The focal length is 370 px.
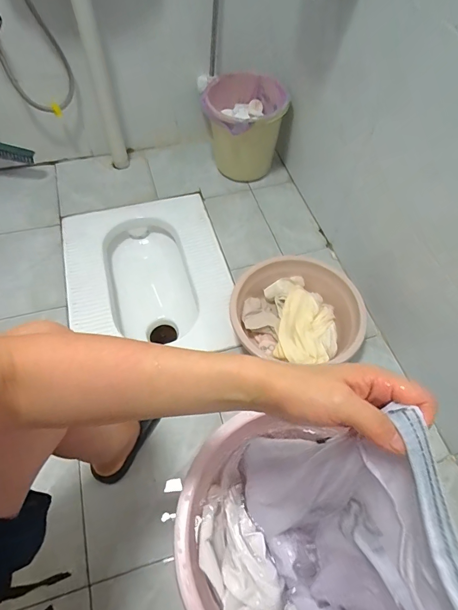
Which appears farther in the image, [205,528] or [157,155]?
[157,155]

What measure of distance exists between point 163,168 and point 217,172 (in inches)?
7.52

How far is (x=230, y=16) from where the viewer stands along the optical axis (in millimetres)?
1065

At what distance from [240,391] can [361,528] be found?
186mm

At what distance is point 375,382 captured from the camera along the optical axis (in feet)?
0.84

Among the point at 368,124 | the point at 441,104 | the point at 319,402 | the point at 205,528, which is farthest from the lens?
the point at 368,124

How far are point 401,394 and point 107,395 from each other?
212 mm

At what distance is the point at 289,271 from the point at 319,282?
84mm

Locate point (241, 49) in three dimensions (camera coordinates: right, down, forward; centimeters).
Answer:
(3.9, -80.5, 117.1)

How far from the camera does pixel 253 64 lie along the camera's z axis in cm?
123.1

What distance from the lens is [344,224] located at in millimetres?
1067

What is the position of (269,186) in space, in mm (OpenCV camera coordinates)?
(138, -403, 1264)

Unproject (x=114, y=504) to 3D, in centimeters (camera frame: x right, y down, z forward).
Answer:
(-22.0, 38.5, 71.6)

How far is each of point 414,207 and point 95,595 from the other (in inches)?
42.29

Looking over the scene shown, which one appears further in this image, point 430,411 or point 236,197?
point 236,197

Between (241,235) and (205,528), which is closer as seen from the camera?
(205,528)

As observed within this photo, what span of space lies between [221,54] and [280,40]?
8.71 inches

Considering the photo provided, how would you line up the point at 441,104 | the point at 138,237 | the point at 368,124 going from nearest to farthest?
the point at 441,104 < the point at 368,124 < the point at 138,237

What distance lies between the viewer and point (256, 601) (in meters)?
0.45

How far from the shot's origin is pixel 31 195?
1.21 m

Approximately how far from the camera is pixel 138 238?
1.22 metres

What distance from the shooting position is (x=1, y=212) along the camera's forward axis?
1.16m

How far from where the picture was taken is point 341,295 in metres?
0.95
